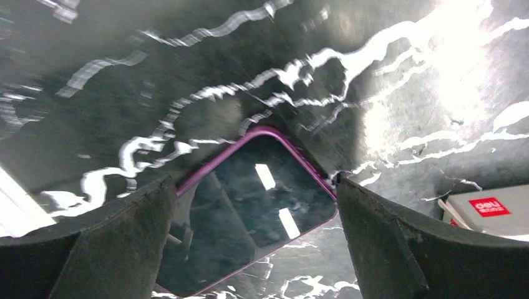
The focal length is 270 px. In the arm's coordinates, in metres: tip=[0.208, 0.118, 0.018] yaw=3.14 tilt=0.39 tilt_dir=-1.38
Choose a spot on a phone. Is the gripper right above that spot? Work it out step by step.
Phone: at (256, 199)
Spot straight below the gripper: (256, 178)
Gap right in the picture: about -0.001 m
Gap up in the picture: about -0.015 m
Picture right, in the arm's axes = (cos(yaw), sin(yaw)) = (cos(3.14), sin(3.14)) = (-1.000, 0.002)
Picture up, in the arm's axes = (-sin(yaw), cos(yaw)) = (-0.002, -1.000)
Move = gap right * picture right + gap up * picture up = -0.001 * (-1.000, 0.002) + (-0.015) * (-0.002, -1.000) = (0.001, 0.015) m
Target = tip + move = (0.208, 0.118) + (0.001, 0.015) = (0.209, 0.133) m
Length of the move = sqrt(0.001^2 + 0.015^2) = 0.015 m
Lined up (within 0.02 m)? 0.015 < 0.02, so yes
